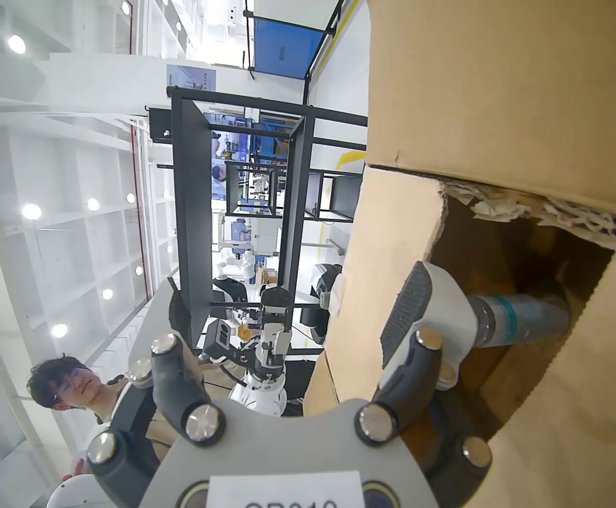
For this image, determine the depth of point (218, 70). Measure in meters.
2.836 meters
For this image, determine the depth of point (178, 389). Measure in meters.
0.065 meters
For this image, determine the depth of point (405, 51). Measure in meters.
0.124 meters
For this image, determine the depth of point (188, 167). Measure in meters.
0.608 meters
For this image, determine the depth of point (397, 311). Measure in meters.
0.094 meters
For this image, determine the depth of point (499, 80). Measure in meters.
0.077 meters
